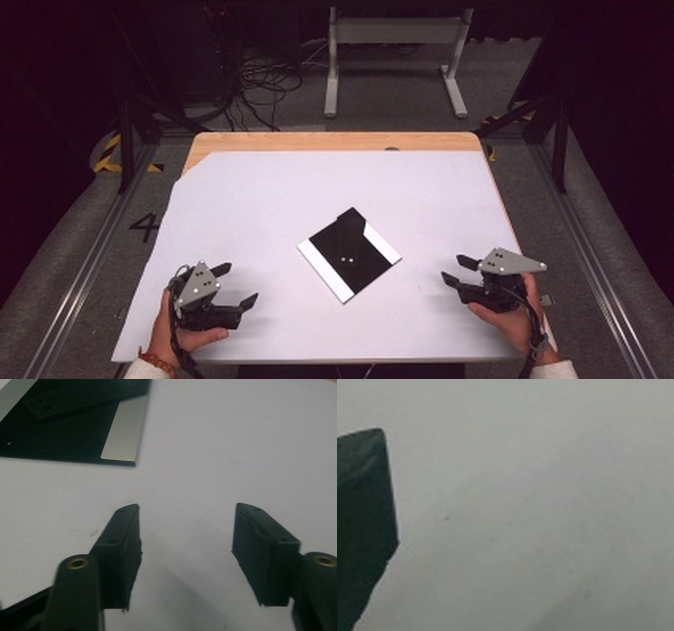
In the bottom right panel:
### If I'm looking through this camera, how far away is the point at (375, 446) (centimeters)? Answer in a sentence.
From where the picture was taken, the point at (375, 446) is about 9.5 cm away.

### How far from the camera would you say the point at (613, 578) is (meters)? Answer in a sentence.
In this image, the depth of the point at (613, 578) is roughly 0.141 m.

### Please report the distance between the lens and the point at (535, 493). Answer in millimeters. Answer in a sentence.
Along the camera's viewing axis, the point at (535, 493) is 160 mm out.

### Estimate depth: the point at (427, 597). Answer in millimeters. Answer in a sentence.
The estimated depth of the point at (427, 597) from the camera is 143 mm.

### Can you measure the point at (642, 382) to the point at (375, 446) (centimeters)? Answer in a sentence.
Between the point at (642, 382) and the point at (375, 446), the distance is 12.2 cm.

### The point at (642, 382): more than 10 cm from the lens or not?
Yes.

